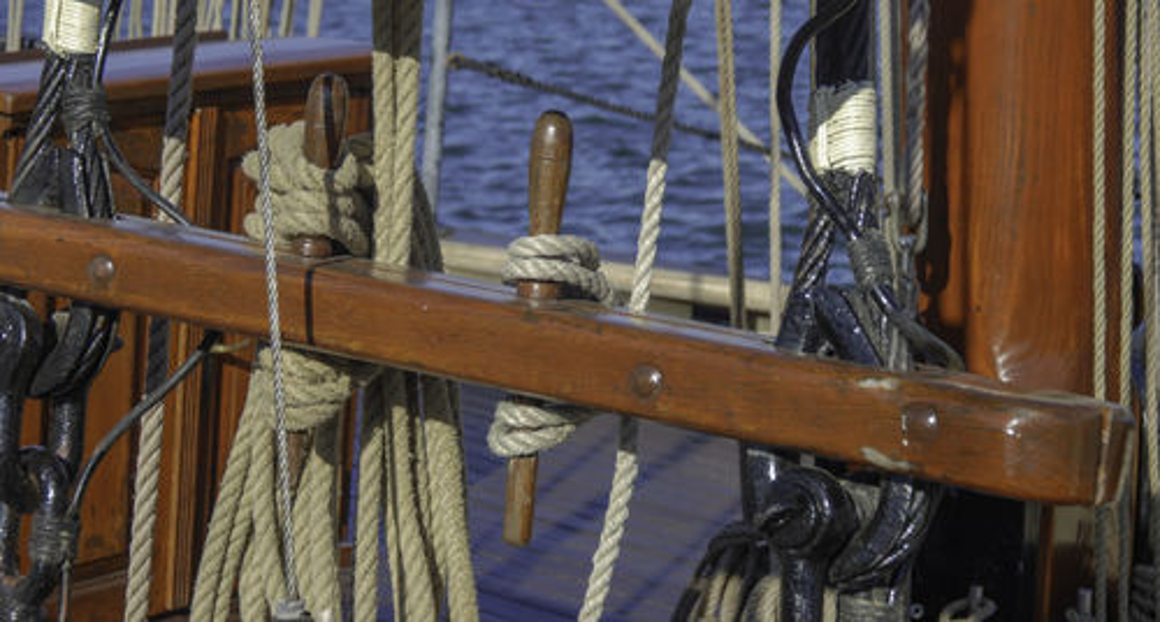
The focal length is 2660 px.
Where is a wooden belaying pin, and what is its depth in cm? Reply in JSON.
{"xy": [541, 223], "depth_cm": 243.0}
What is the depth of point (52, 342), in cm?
259.4
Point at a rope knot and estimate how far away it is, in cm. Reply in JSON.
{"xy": [312, 193], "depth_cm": 251.7}
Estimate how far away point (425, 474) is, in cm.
268.8
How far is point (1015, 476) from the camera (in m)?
2.123
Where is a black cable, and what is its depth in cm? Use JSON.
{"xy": [138, 416], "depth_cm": 256.3}
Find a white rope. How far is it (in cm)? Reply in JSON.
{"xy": [557, 263], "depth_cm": 239.8}
